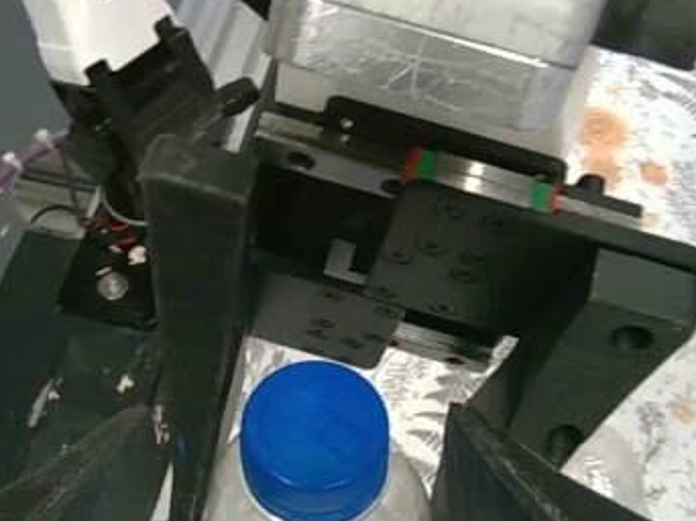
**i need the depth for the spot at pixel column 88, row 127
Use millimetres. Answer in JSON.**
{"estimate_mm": 451}

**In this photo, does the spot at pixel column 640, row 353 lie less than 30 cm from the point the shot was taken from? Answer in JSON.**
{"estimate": true}

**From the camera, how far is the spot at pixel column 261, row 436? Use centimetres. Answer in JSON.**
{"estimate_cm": 15.2}

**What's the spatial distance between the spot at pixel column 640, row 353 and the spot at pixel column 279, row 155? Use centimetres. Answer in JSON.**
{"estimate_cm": 8.2}

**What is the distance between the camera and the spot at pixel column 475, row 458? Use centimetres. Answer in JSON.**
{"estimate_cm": 11.6}

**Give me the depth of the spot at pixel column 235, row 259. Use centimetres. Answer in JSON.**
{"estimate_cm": 16.0}

